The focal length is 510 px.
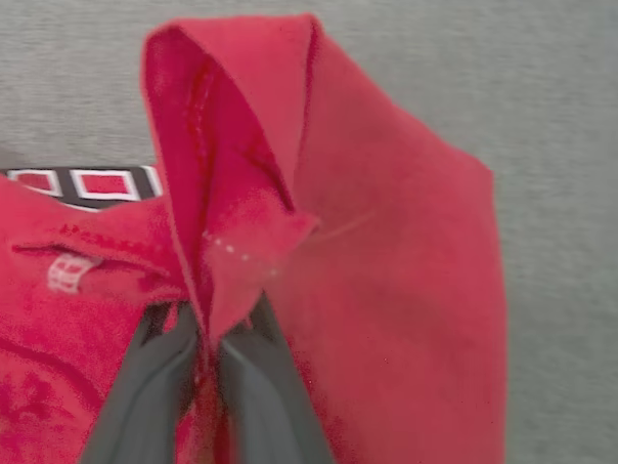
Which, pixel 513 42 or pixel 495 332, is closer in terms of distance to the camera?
pixel 495 332

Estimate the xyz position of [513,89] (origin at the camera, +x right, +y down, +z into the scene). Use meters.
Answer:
(0.073, -0.052, 0.198)

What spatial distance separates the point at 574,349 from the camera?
0.180 metres

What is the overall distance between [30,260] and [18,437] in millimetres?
54

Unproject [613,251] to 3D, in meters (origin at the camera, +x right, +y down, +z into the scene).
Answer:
(0.096, 0.005, 0.187)

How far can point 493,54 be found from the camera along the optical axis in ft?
0.663

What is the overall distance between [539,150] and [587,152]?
0.051 feet

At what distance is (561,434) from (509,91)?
0.114 meters

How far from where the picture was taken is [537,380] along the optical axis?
0.178m

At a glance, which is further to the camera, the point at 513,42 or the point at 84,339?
the point at 513,42

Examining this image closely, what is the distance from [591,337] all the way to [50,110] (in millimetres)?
206

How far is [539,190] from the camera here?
18.9 centimetres

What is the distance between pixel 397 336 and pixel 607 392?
0.078m

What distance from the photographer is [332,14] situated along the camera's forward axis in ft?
0.667

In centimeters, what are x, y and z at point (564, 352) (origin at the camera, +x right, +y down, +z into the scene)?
(7.7, 3.6, 18.0)

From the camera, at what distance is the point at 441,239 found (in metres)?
0.152

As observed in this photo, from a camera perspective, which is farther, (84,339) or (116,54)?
(116,54)

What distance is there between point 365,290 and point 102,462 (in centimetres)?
9.2

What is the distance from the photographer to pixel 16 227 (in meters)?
0.149

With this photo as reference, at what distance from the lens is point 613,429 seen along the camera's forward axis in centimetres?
17.7

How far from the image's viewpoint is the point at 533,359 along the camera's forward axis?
0.179 m
